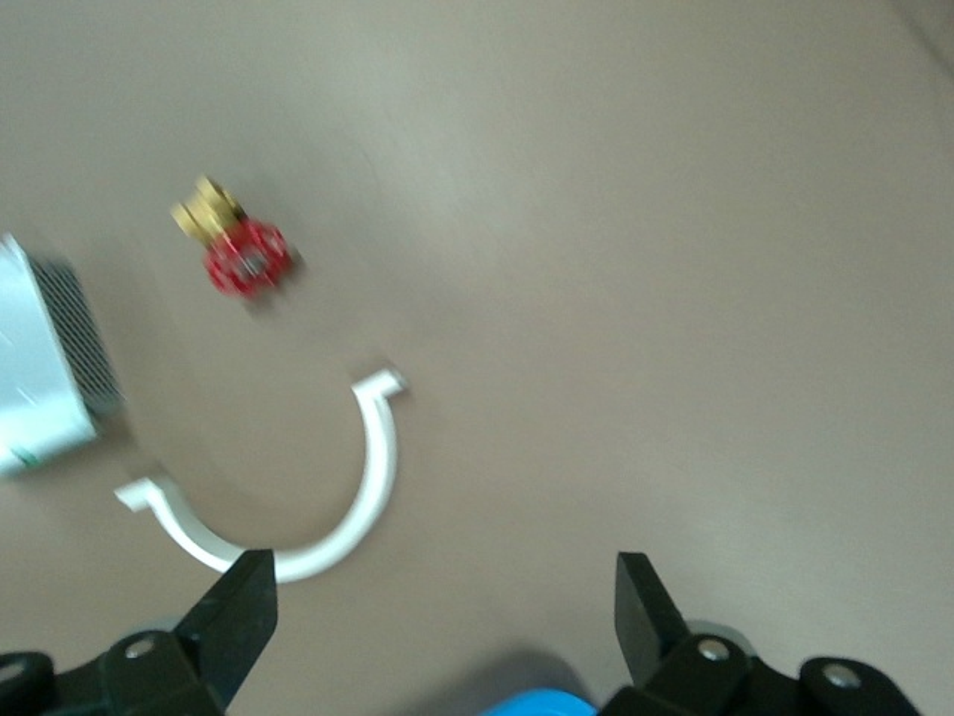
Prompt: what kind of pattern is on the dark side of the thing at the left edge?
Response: it has a row of fine parallel ridges or lines.

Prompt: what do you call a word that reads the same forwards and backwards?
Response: a palindrome

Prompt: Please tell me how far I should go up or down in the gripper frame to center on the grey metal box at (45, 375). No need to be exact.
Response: Up by 0.04 meters.

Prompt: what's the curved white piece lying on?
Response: a plain beige-grey surface

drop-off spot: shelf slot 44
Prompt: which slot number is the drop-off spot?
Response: slot 44

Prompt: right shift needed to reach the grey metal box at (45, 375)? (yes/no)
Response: No.

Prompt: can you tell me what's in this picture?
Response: a slightly blurry view of a brownish-grey surface with a brass fitting with a red knob, a white curved piece, a silvery ridged object and a bit of something blue, with black gripper fingers at the bottom.

